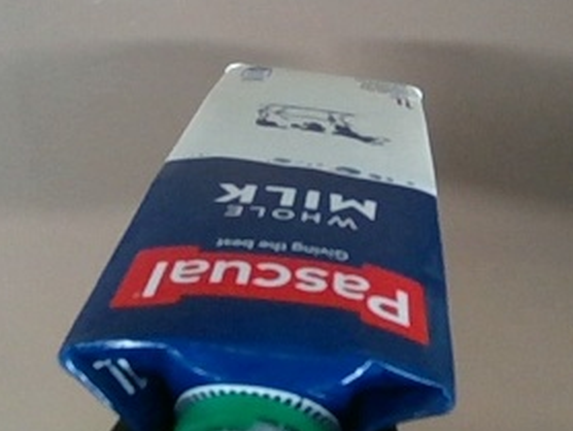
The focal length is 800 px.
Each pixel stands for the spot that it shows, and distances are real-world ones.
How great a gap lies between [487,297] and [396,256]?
0.324m

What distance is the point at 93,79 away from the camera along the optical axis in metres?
0.439

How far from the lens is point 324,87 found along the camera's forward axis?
0.251 meters

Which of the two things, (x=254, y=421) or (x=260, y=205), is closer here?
(x=254, y=421)

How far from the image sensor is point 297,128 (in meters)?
0.218

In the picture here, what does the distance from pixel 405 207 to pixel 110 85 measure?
294 millimetres

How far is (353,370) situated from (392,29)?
29.9 centimetres

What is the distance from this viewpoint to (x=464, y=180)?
1.437 feet

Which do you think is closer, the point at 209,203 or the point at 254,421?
the point at 254,421

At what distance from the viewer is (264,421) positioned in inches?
5.32

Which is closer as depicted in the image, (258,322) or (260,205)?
(258,322)

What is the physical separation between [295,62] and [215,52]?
4.3 centimetres

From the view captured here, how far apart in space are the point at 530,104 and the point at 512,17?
0.157 feet

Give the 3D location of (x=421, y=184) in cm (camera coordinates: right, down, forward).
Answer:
(3.3, -0.8, 19.3)

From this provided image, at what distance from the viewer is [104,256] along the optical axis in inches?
19.33

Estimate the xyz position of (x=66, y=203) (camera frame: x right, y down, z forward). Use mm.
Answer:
(-129, -8, 477)

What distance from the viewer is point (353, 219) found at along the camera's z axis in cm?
17.6

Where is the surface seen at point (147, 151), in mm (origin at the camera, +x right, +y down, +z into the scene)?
(-79, -37, 455)

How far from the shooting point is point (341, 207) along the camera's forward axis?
180 millimetres

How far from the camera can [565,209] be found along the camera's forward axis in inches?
17.24
